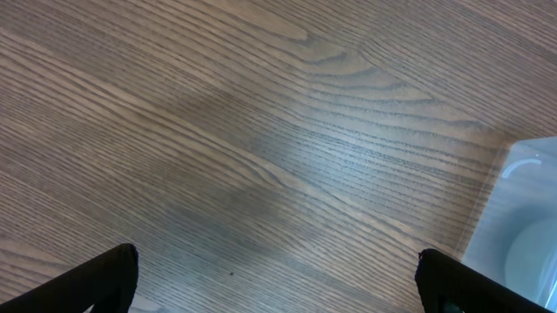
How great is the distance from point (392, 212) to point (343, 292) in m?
0.09

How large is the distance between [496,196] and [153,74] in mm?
339

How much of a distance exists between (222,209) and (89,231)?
12.0 centimetres

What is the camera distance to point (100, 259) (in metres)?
0.08

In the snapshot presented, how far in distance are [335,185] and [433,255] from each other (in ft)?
0.57

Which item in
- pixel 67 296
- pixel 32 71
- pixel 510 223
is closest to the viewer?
pixel 67 296

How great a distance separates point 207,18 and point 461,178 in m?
0.28

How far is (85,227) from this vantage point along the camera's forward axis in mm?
253

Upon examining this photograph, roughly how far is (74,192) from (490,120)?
38.9 cm

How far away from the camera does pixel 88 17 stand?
0.25m

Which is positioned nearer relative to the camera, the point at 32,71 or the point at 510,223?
the point at 32,71

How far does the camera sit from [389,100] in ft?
0.86

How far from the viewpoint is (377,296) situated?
0.870 ft

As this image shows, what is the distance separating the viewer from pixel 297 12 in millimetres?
258

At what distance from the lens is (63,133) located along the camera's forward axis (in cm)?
25.0

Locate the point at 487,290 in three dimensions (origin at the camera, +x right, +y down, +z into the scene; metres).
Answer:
(0.049, 0.031, 0.066)

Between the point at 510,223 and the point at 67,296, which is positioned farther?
the point at 510,223

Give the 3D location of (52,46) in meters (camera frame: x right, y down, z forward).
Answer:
(-0.199, -0.096, 0.249)

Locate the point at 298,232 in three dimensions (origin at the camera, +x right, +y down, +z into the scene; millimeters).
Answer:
(18, 70, 261)

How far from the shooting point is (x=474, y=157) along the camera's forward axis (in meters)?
0.27

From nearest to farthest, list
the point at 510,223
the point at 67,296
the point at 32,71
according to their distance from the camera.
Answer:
1. the point at 67,296
2. the point at 32,71
3. the point at 510,223

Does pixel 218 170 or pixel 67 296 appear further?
pixel 218 170

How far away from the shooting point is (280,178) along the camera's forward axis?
25.9 centimetres
